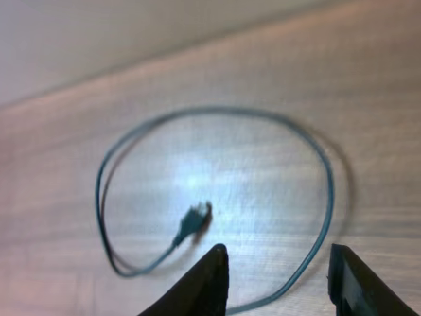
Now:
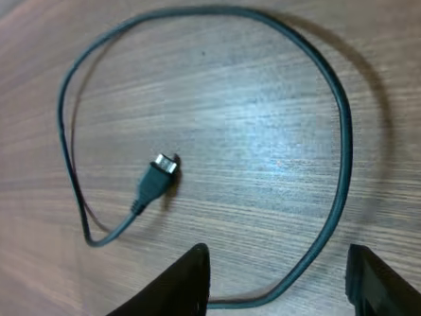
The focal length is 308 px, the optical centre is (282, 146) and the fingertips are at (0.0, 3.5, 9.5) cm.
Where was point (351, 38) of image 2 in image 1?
[334, 132]
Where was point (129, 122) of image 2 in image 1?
[166, 181]
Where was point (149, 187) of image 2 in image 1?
[186, 226]
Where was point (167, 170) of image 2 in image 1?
[202, 213]
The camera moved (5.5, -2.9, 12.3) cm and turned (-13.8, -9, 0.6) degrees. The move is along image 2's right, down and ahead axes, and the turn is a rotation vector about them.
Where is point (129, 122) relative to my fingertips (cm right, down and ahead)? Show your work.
In image 1: (166, 181)
Lens distortion: small
Corrected for the turn = (166, 181) rotated by (13.8, 9, -0.6) degrees = (219, 107)
Disparity in x = 219 − 129 = 90 px
Pixels from centre = 219 − 282 = -63 px
Depth = (focal length × move right − pixels from centre × move ahead) / disparity = (308 × 5.5 − (-63) × 12.3) / 90 = (1694 − (-774.9)) / 90 = 2468.9 / 90 = 27.4 cm
Right of the camera ≈ -13.8 cm
Down from the camera ≈ -2.2 cm
From the fingertips = (right, down, depth) − fingertips = (-13.8, -2.2, 27.4) − (0.0, 3.5, 9.5) = (-13.8, -5.7, 17.9) cm
Between the fingers? no
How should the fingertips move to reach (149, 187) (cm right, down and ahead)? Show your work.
In image 1: (186, 226)
Lens distortion: small
Corrected for the turn = (186, 226) rotated by (13.8, 9, -0.6) degrees = (240, 149)
Disparity in x = 240 − 149 = 91 px
Pixels from centre = 240 − 282 = -42 px
Depth = (focal length × move right − pixels from centre × move ahead) / disparity = (308 × 5.5 − (-42) × 12.3) / 91 = (1694 − (-516.6)) / 91 = 2210.6 / 91 = 24.3 cm
Right of the camera = (x − centre x) × depth / focal length = (149 − 282) × 24.3 / 308 = -10.5 cm
Down from the camera = (y − centre y) × depth / focal length = (187 − 146) × 24.3 / 308 = 3.2 cm
From the fingertips = (right, down, depth) − fingertips = (-10.5, 3.2, 24.3) − (0.0, 3.5, 9.5) = (-10.5, -0.3, 14.8) cm
Between the fingers? no
